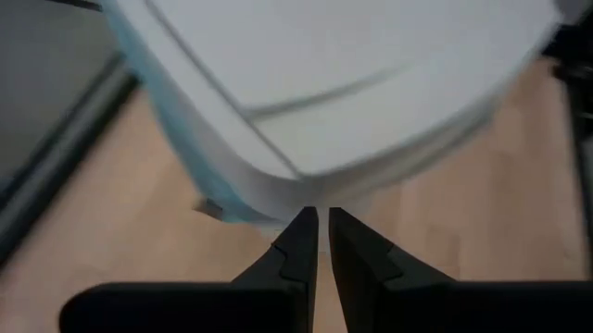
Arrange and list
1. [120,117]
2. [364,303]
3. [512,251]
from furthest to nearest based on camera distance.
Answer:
[120,117], [512,251], [364,303]

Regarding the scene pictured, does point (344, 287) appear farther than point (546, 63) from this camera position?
No

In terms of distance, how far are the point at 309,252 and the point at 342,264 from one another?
0.79 inches

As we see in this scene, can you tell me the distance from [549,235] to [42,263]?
0.672 meters

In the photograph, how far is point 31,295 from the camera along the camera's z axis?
0.368 metres

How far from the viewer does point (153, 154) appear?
46.0 centimetres

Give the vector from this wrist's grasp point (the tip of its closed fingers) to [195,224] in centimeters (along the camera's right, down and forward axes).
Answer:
(-15.1, 5.6, 29.9)

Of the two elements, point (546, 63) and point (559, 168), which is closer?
point (559, 168)

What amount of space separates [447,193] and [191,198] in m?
0.367

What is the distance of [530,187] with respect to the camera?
0.433 m

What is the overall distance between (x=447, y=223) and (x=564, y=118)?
0.297 m

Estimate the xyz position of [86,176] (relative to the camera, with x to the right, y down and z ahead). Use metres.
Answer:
(-0.316, 0.010, 0.443)

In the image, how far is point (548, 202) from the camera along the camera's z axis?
421 millimetres

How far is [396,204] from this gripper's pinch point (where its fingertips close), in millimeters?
337

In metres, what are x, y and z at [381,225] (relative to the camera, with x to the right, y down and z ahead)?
(0.112, 0.076, 0.407)

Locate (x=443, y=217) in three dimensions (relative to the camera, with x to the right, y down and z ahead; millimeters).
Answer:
(199, 67, 411)

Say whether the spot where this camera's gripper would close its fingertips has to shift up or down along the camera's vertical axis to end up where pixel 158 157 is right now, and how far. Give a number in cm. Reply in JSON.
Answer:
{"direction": "up", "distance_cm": 3.7}

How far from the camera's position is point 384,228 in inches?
15.92

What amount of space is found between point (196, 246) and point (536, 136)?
544 millimetres

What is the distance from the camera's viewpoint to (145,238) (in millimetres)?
400

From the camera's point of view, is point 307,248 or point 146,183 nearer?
point 307,248

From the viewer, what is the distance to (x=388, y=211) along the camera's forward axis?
41.6 centimetres

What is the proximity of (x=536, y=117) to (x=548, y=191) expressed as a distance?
139mm

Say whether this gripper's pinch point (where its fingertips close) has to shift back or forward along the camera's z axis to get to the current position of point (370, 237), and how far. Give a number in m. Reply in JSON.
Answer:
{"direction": "back", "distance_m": 0.029}

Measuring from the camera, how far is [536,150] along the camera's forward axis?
462 millimetres

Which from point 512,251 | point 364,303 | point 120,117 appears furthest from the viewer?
point 120,117

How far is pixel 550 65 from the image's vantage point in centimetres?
55.0
